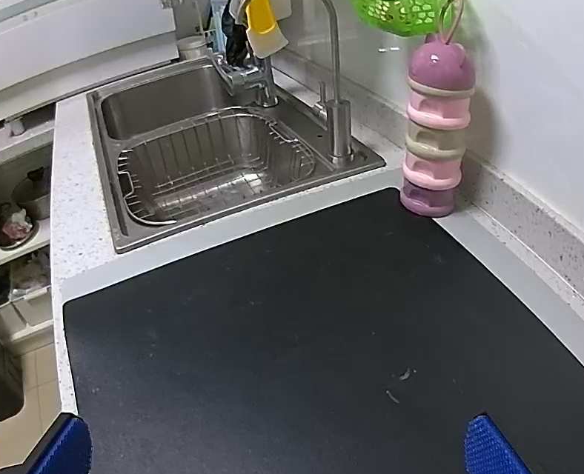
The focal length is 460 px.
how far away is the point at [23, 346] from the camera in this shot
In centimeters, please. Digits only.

145.7

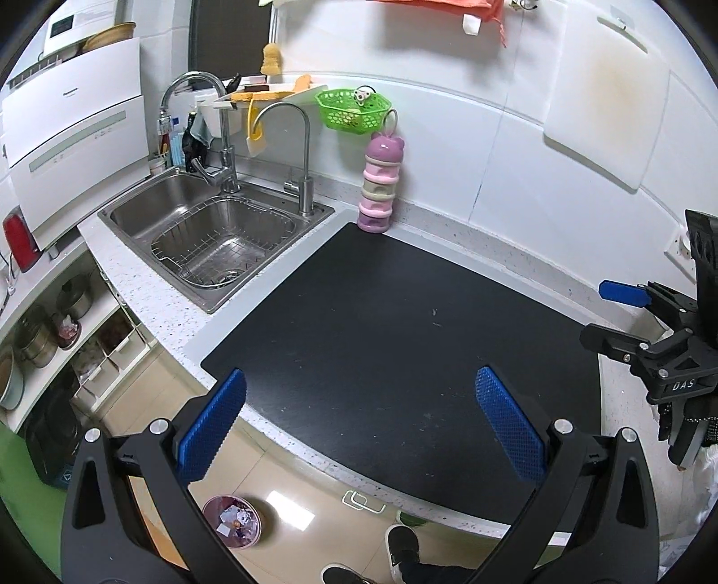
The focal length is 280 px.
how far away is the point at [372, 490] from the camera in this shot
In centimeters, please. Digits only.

25.7

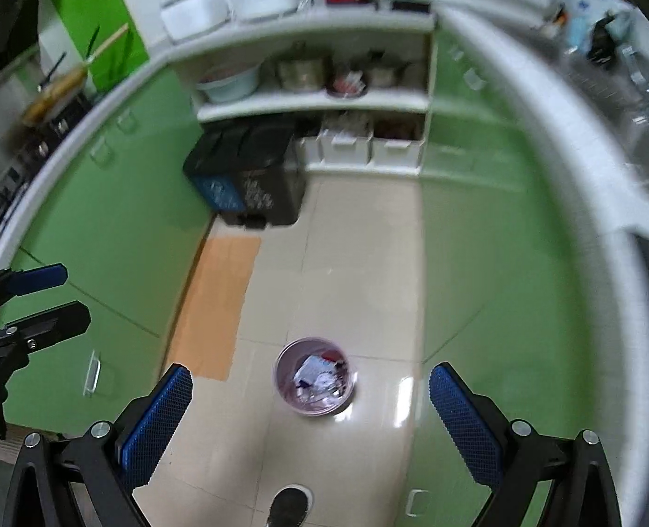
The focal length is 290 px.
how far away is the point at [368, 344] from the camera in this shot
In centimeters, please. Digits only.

91.1

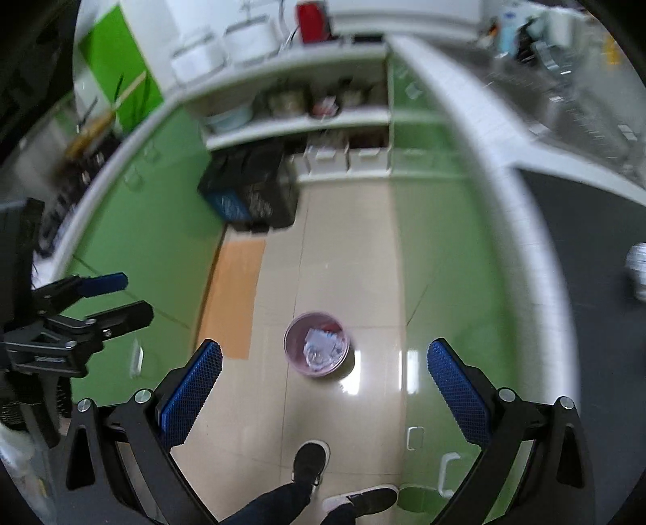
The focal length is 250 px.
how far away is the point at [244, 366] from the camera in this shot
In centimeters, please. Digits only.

95.9

